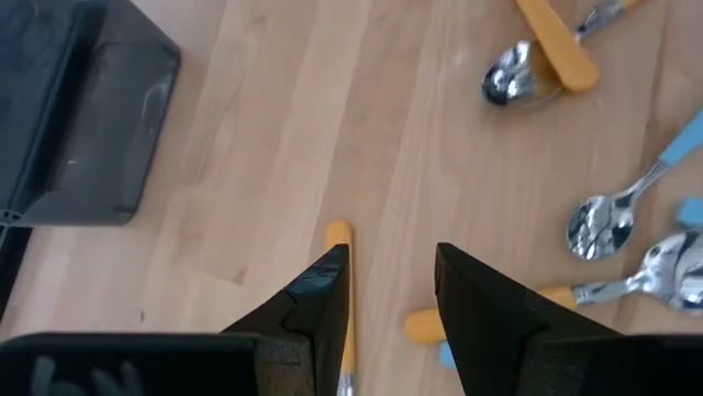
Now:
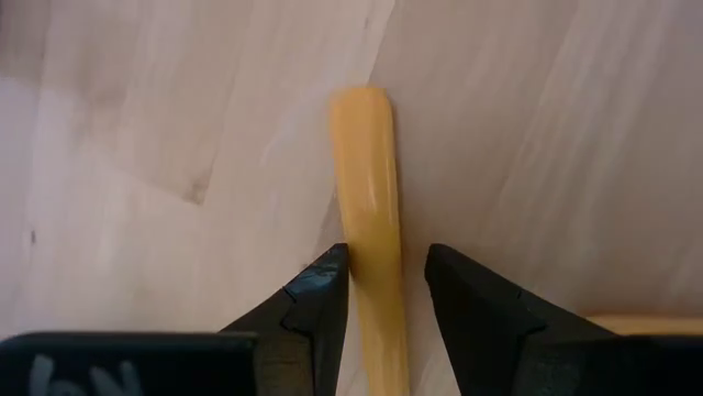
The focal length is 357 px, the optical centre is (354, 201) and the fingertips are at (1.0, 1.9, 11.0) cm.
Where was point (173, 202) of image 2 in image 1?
[225, 285]
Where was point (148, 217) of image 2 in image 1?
[211, 295]
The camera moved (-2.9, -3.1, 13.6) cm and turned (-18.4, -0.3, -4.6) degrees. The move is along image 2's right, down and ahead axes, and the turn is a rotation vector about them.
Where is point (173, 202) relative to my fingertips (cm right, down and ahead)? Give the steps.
Match in image 1: (225, 285)
Lens distortion: small
Without the rotation = (225, 285) rotated by (18.4, 0.3, 4.6) degrees = (228, 159)
Shift in x = 228 - 173 = 55 px
Pixels from centre = 228 - 354 = -126 px
Depth = (focal length * move right - pixels from centre * move ahead) / shift = (357 * (-2.9) - (-126) * 13.6) / 55 = (-1035.3 - (-1713.6)) / 55 = 678.3 / 55 = 12.3 cm
Right of the camera = (x - centre x) * depth / focal length = (173 - 354) * 12.3 / 357 = -6.2 cm
Down from the camera = (y - centre y) * depth / focal length = (202 - 201) * 12.3 / 357 = 0.0 cm
From the fingertips = (right, down, depth) - fingertips = (-6.2, 0.0, 12.3) - (1.0, 1.9, 11.0) = (-7.2, -1.9, 1.3) cm
If I closed now, would that point be between the fingertips? no
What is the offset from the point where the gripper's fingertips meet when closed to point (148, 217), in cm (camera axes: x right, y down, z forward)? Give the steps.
Match in image 1: (211, 295)
Lens distortion: small
Without the rotation = (211, 295) rotated by (18.4, 0.3, 4.6) degrees = (215, 167)
Shift in x = 215 - 148 = 67 px
Pixels from centre = 215 - 354 = -139 px
Depth = (focal length * move right - pixels from centre * move ahead) / shift = (357 * (-2.9) - (-139) * 13.6) / 67 = (-1035.3 - (-1890.4)) / 67 = 855.1 / 67 = 12.8 cm
Right of the camera = (x - centre x) * depth / focal length = (148 - 354) * 12.8 / 357 = -7.4 cm
Down from the camera = (y - centre y) * depth / focal length = (217 - 201) * 12.8 / 357 = 0.6 cm
From the fingertips = (right, down, depth) - fingertips = (-7.4, 0.6, 12.8) - (1.0, 1.9, 11.0) = (-8.4, -1.3, 1.8) cm
If I closed now, would that point be between the fingertips? no
